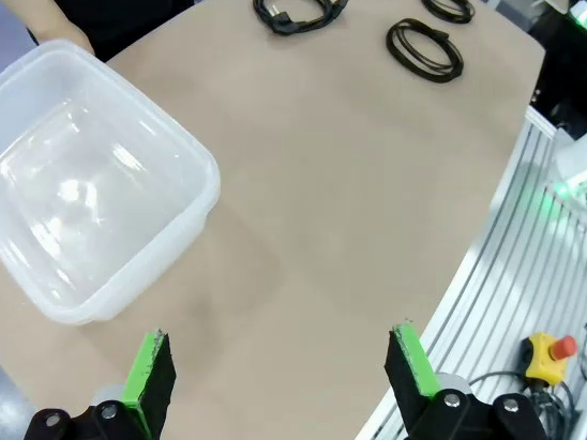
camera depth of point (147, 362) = 11.3 cm
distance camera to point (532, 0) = 222.6 cm
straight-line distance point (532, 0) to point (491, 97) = 260.8 cm
